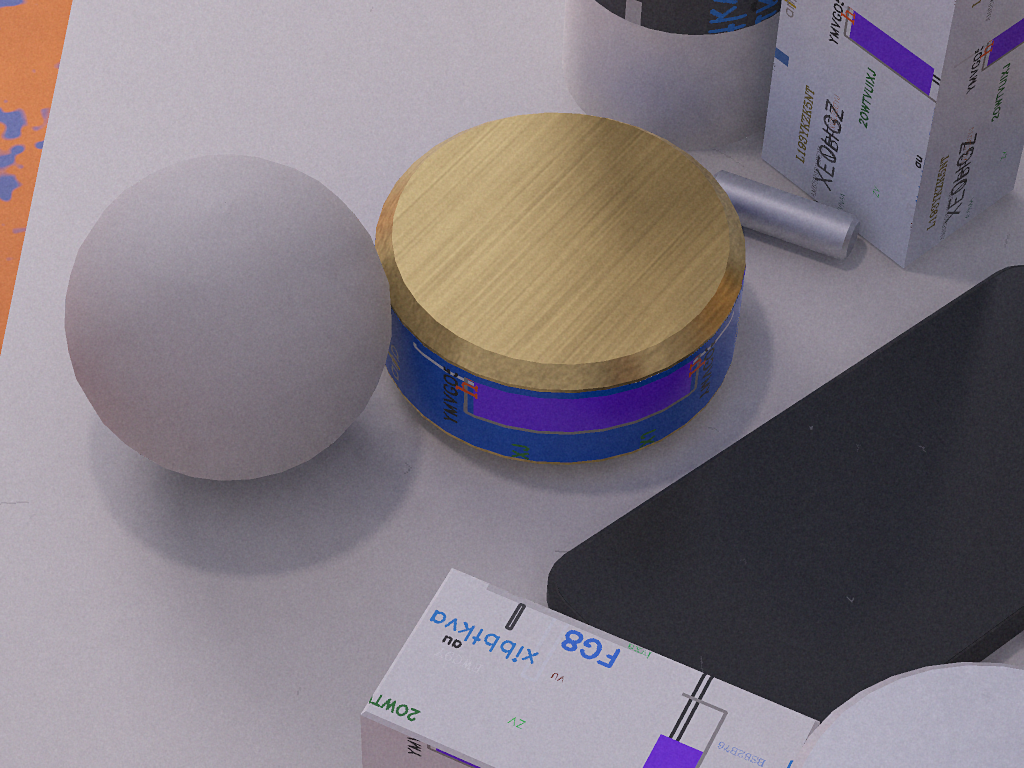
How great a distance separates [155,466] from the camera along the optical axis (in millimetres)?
641

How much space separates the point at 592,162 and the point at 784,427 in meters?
0.076

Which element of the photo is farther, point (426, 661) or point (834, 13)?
point (834, 13)

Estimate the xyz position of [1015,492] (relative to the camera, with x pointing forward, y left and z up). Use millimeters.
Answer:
(631, -113, -24)

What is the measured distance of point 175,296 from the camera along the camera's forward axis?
1.927 feet

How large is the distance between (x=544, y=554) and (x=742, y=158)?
13.2cm

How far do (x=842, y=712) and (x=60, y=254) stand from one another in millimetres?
286

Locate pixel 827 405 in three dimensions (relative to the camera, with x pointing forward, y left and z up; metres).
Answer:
(0.646, -0.072, -0.005)

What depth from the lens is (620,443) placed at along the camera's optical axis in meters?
0.636

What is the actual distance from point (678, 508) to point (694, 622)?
31mm

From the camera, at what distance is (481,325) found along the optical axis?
2.046 feet

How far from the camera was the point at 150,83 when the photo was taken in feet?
2.355

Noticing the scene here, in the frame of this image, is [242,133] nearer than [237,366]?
No

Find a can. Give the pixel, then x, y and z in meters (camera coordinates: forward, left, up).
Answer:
(560, 287), at (0.631, -0.011, 0.022)

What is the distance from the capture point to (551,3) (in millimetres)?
740

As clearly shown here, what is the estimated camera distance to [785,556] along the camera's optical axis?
619 mm

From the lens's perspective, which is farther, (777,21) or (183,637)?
(777,21)

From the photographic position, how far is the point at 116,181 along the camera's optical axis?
696mm
